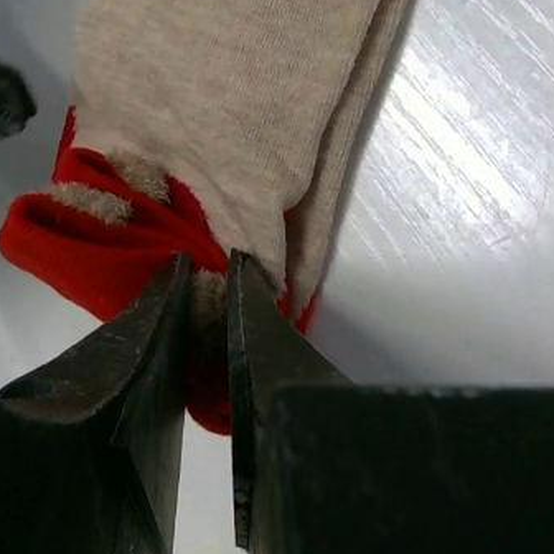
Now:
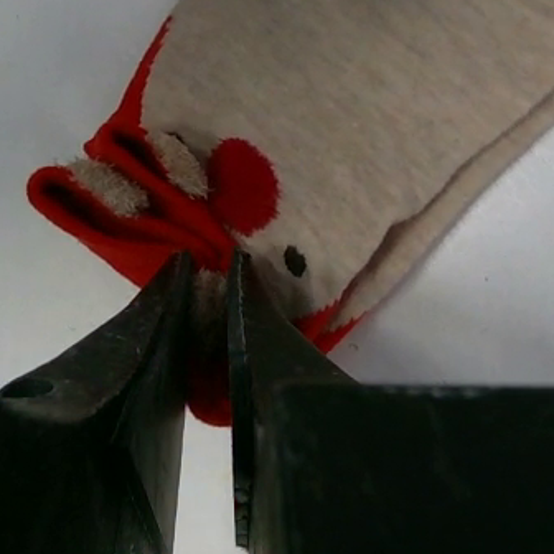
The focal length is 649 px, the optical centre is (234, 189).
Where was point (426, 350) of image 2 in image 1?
hidden
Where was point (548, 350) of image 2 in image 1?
hidden
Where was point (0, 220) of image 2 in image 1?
[16, 276]
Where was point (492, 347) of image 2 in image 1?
hidden
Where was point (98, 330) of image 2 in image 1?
on the gripper
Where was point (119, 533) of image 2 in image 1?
on the gripper
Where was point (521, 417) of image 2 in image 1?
on the gripper
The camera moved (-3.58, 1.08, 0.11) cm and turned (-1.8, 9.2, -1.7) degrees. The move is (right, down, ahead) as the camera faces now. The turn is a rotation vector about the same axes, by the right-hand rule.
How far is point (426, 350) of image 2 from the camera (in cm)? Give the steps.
In image 1: hidden, so can't triangulate
Depth by eye ≈ 13.9 cm
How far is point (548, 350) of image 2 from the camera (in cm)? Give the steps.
In image 1: hidden, so can't triangulate
Depth by eye ≈ 12.6 cm
